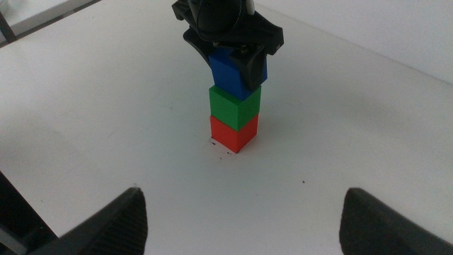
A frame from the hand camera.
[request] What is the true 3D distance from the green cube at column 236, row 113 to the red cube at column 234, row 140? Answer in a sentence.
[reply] The green cube at column 236, row 113 and the red cube at column 234, row 140 sit about 5.8 cm from each other.
